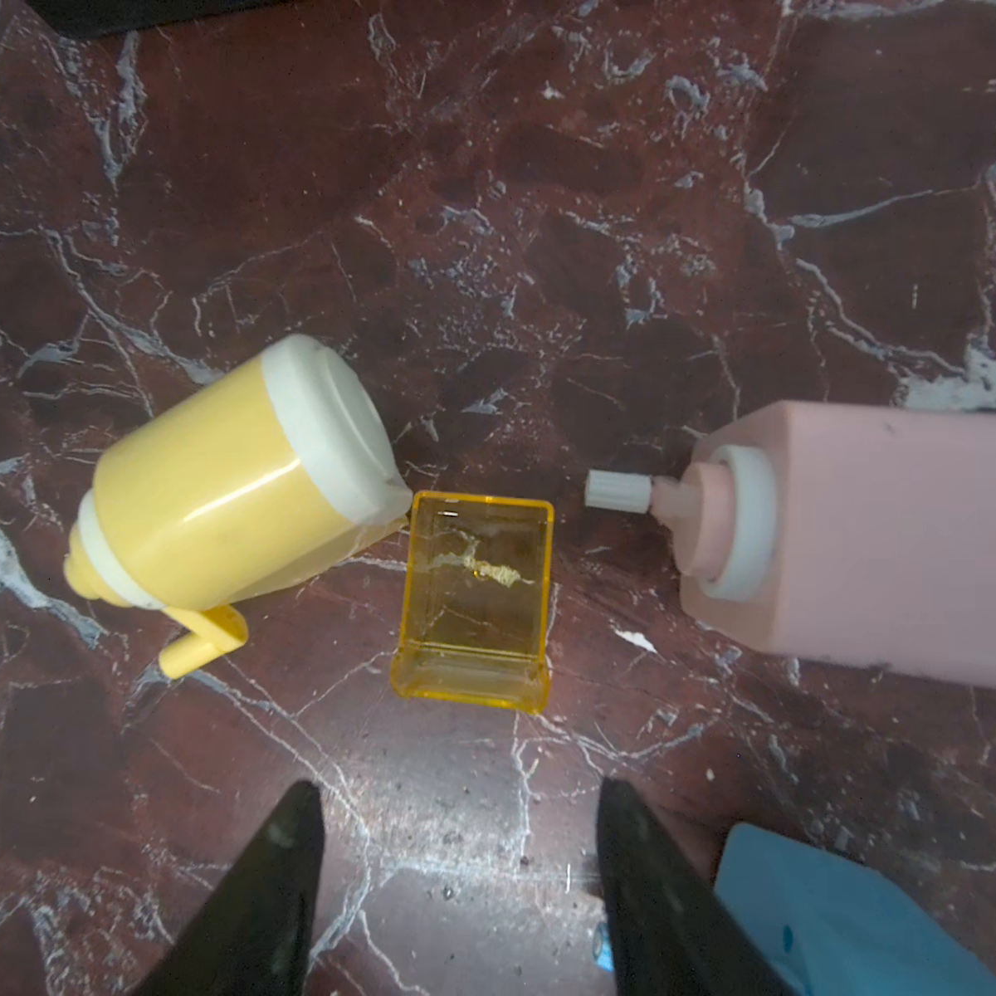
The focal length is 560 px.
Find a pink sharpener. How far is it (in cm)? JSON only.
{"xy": [908, 552], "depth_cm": 11.3}
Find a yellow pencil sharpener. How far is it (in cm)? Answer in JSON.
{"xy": [226, 500], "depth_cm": 12.6}
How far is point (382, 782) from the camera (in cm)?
20.0
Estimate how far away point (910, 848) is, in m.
0.180
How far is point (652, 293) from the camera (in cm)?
20.0
